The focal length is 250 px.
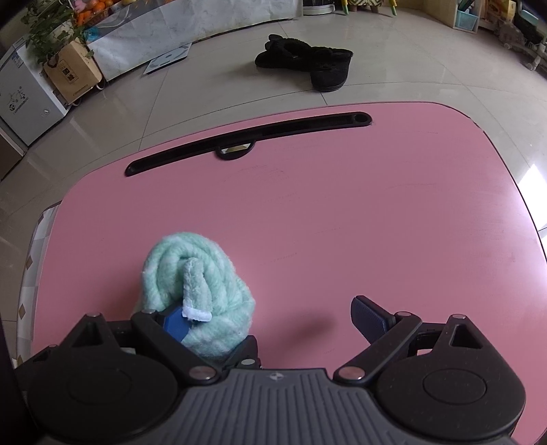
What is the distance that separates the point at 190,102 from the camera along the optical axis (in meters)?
0.768

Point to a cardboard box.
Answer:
(72, 75)

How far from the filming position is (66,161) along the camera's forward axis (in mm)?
825

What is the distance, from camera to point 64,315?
0.669 ft

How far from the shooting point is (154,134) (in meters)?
0.726

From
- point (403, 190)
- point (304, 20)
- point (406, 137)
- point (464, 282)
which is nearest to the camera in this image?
point (464, 282)

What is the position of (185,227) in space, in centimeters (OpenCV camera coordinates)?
(-8.0, -1.0, 21.8)

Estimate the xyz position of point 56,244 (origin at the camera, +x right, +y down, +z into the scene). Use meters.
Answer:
(-0.297, 0.009, 0.251)

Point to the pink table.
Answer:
(342, 223)

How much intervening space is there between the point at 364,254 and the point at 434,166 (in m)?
0.117

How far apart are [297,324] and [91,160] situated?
3.272 feet

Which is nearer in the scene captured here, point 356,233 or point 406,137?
point 356,233

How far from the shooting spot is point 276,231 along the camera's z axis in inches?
7.86

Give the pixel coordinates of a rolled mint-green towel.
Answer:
(198, 284)

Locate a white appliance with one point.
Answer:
(24, 99)

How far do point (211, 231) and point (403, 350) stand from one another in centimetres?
17.6

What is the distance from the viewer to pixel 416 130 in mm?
221

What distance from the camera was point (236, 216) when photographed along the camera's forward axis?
213 millimetres

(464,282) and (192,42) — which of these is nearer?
(464,282)

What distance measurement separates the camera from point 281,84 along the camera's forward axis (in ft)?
2.365

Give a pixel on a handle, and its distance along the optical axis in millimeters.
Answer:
(246,140), 248 millimeters

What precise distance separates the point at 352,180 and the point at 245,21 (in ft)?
4.629
